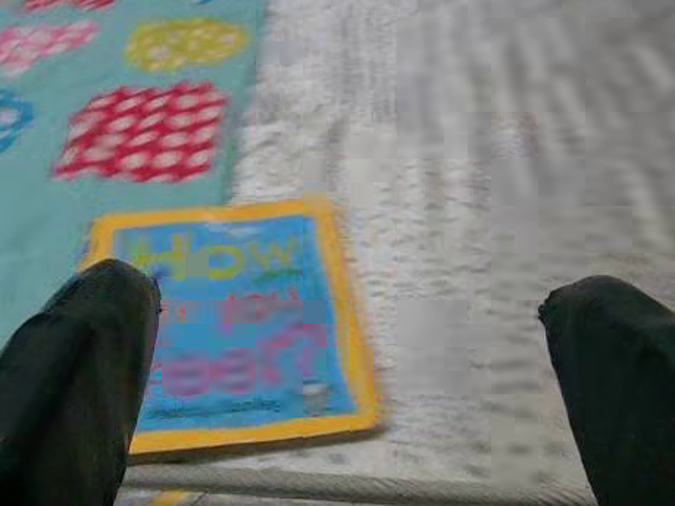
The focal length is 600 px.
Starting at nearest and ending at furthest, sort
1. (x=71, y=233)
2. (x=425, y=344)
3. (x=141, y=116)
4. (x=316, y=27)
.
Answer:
1. (x=425, y=344)
2. (x=71, y=233)
3. (x=141, y=116)
4. (x=316, y=27)

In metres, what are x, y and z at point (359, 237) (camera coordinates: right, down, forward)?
(0.014, -0.010, 0.412)

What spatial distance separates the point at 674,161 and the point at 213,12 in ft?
1.696

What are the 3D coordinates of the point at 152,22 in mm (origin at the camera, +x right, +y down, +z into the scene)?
(-217, -268, 687)

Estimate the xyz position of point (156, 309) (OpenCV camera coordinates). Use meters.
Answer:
(-0.032, 0.010, 0.104)

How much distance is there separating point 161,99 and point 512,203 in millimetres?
333

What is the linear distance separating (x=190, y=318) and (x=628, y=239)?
287mm

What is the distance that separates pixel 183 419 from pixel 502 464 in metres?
0.160

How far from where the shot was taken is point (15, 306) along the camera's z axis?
0.357 metres

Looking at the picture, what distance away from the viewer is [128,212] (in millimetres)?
428

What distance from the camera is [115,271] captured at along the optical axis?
3.64 inches

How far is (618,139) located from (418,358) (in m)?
0.275

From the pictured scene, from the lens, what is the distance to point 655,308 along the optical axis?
3.32 inches

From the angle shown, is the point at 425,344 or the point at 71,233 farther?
the point at 71,233

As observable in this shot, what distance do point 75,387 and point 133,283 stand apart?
0.098ft

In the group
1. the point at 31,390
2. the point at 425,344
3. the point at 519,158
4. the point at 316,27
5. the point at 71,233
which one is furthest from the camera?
the point at 316,27

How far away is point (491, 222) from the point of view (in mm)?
418

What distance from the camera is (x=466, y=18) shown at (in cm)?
67.1

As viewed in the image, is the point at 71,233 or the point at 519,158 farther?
the point at 519,158

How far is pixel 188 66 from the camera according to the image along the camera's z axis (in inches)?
23.64

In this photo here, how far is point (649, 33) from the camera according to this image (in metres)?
0.626

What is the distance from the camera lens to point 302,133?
0.512m

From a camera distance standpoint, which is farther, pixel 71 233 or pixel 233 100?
pixel 233 100
